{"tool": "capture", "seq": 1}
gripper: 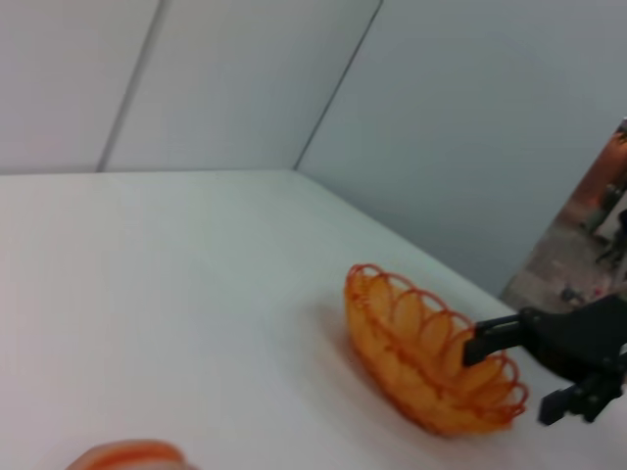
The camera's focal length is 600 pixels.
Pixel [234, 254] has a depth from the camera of 539 mm.
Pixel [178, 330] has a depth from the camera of 396 mm.
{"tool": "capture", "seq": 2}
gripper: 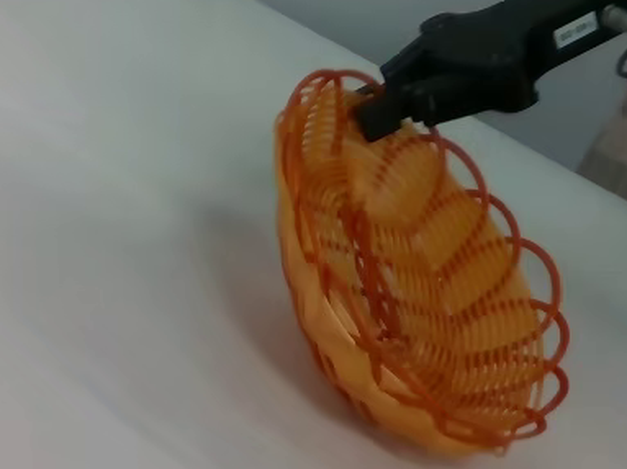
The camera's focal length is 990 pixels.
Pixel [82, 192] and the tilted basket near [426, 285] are 160 mm apart.
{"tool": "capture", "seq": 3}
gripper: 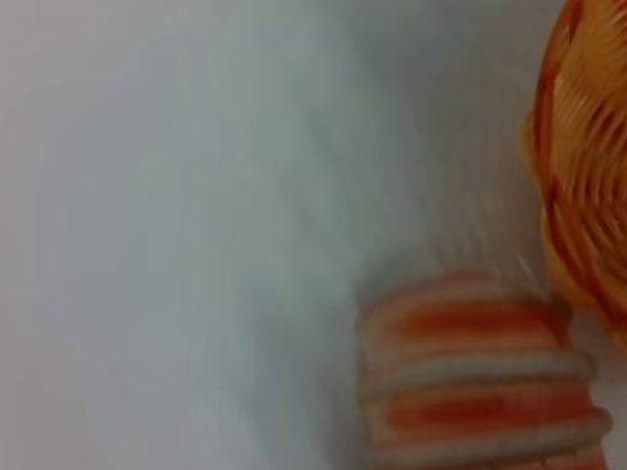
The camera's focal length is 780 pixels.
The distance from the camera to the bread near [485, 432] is 169 mm.
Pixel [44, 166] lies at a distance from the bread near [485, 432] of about 131 mm.
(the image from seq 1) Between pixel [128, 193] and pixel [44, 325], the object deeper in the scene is pixel [128, 193].
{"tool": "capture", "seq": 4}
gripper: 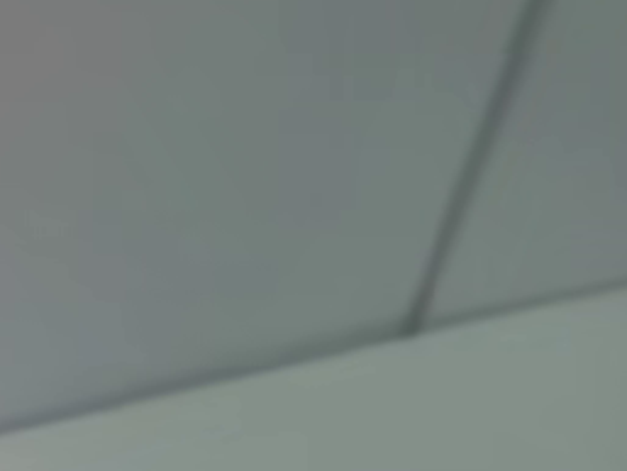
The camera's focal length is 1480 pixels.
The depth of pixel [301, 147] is 484 mm.
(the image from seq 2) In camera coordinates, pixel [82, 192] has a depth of 448 mm.
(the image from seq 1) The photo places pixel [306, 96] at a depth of 816 mm.
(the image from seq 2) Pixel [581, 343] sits 535 mm from the camera.
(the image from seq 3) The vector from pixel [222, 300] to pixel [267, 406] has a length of 30 mm.
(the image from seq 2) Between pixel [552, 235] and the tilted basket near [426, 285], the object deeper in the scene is pixel [552, 235].
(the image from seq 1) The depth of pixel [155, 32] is 516 mm.
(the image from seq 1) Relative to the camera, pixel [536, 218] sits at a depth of 819 mm.
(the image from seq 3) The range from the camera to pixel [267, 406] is 201 mm.
